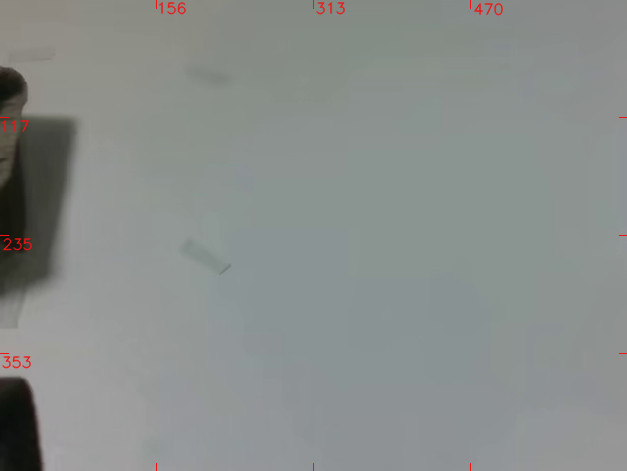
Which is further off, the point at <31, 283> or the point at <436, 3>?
The point at <436, 3>
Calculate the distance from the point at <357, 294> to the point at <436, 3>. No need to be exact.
241 mm
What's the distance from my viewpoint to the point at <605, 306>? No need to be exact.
432 mm
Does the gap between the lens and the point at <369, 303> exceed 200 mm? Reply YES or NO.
YES
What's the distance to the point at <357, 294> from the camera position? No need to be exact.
456 mm
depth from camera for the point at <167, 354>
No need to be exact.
450 mm
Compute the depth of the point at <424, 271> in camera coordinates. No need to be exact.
460 mm
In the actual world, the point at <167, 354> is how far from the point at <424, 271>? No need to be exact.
137 mm
